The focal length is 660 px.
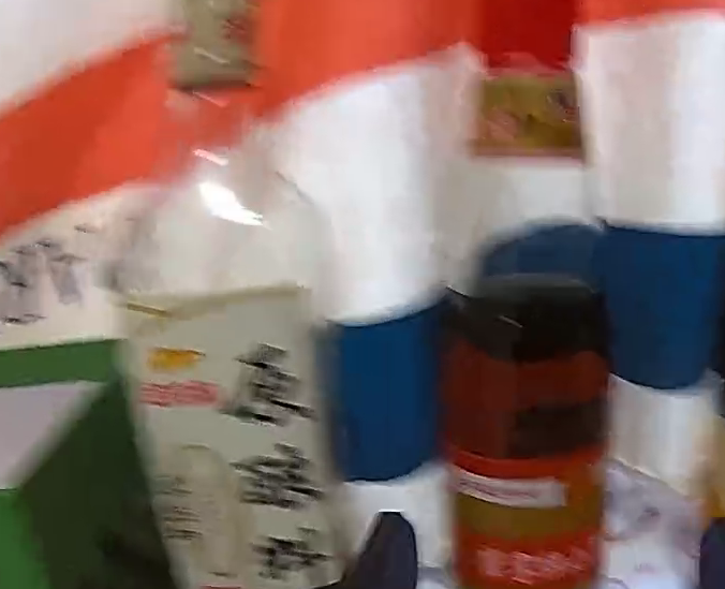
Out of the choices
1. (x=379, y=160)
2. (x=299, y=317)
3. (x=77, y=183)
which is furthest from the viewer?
(x=77, y=183)

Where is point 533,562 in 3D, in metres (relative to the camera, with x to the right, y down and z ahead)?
(0.056, 0.092, 0.207)

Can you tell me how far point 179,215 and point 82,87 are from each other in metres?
0.102

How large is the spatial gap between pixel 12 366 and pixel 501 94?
0.235 metres

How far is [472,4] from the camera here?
8.09 inches

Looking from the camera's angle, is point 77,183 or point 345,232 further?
point 77,183

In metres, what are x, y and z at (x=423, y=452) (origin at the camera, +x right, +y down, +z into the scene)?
(0.021, 0.057, 0.236)

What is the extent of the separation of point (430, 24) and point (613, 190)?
0.091 metres

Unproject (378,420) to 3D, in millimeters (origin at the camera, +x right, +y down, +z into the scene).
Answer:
(5, 45, 234)

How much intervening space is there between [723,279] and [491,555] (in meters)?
0.131

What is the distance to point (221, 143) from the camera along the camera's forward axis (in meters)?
0.198

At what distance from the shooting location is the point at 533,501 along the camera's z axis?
0.662ft

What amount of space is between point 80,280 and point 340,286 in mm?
135

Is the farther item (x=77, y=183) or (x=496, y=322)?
(x=77, y=183)

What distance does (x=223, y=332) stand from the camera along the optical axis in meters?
0.190

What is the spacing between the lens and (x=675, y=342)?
8.92 inches

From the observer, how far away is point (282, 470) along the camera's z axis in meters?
0.199

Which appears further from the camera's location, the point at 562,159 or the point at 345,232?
the point at 345,232

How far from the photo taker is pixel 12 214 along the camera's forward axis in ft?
0.868

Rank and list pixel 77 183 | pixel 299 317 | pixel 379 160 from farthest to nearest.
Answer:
pixel 77 183, pixel 379 160, pixel 299 317

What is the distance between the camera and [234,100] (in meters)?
0.197

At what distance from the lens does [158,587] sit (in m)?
0.215

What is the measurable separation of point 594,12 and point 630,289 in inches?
4.24
